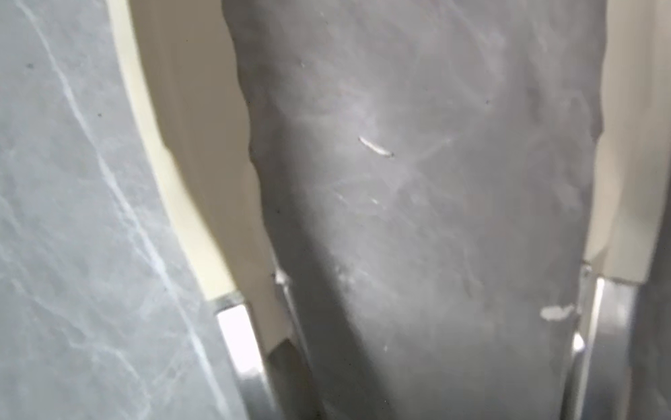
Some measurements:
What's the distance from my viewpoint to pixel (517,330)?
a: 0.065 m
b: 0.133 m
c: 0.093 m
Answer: c
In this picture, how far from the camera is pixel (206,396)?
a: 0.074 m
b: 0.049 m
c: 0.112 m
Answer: c
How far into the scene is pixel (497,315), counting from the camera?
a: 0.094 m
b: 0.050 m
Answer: a
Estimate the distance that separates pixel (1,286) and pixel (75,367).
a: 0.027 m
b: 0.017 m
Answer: a
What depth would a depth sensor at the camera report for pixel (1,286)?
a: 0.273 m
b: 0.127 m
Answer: b
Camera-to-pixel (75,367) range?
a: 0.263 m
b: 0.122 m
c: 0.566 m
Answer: b
